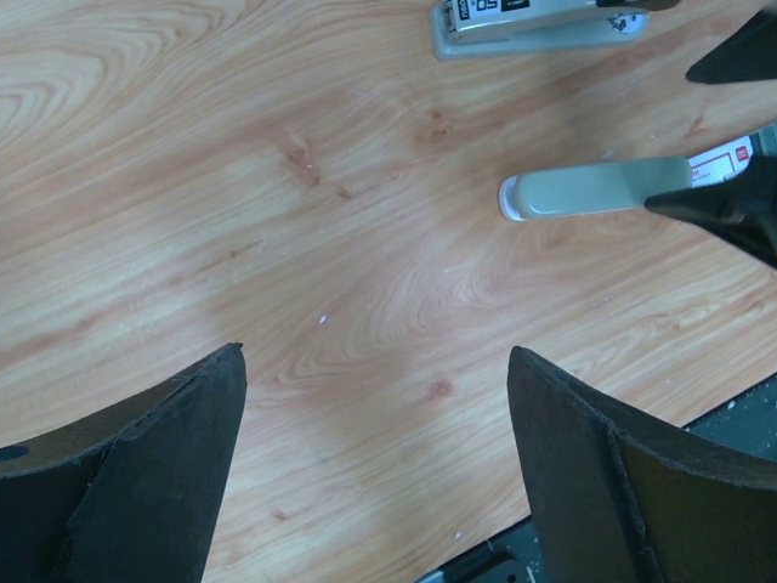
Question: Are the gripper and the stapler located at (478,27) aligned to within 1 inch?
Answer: No

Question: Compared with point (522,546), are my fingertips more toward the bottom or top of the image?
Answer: Top

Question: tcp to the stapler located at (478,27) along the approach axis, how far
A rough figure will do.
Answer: 23 centimetres

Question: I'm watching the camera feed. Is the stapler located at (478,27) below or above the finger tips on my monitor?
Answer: Above

